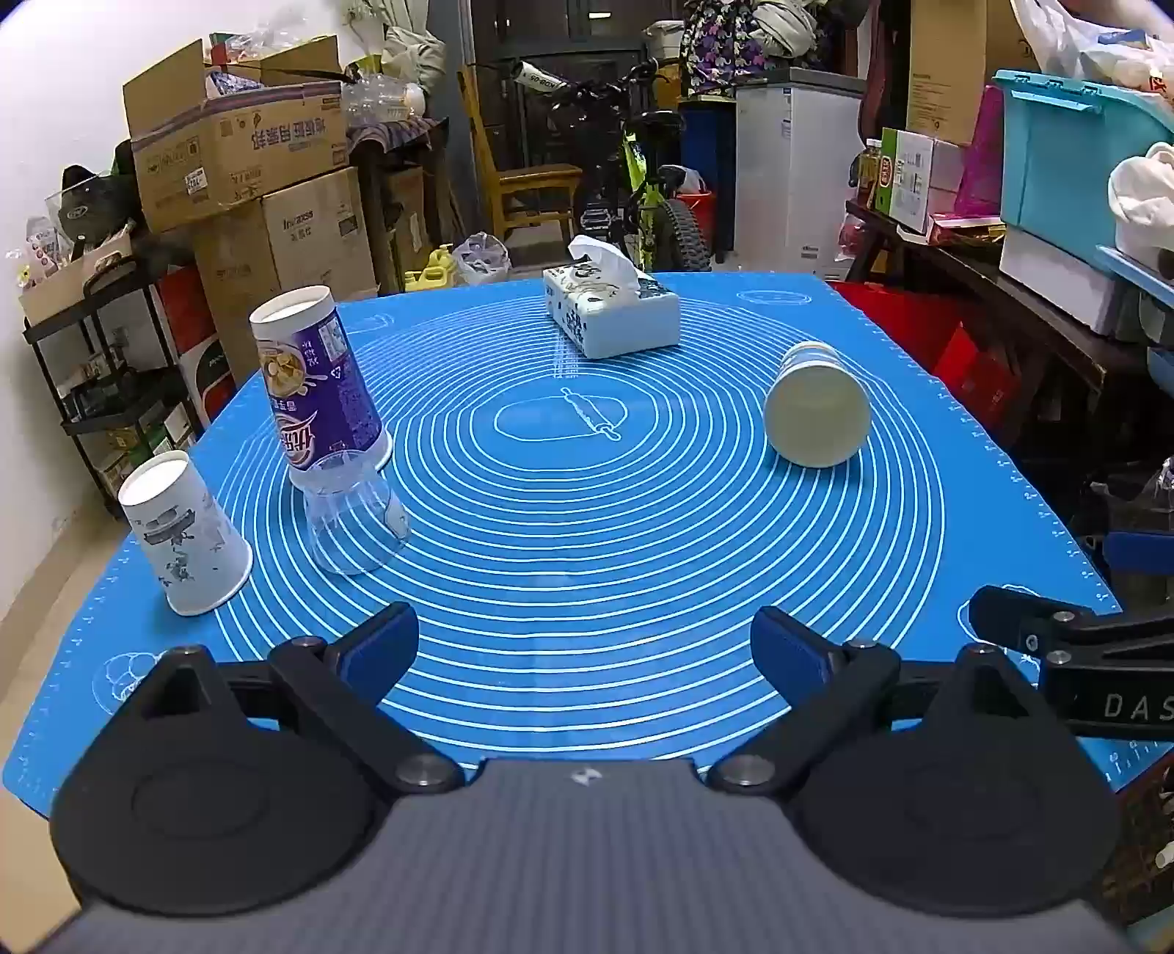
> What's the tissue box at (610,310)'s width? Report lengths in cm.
8.8 cm
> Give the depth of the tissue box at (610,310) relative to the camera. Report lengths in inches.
17.3 in
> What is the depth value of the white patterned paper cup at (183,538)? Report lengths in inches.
9.3 in
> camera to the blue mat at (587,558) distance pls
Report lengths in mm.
284 mm
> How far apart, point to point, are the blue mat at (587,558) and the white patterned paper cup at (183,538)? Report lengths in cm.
22.3 cm
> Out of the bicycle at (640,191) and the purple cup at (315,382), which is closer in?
The purple cup
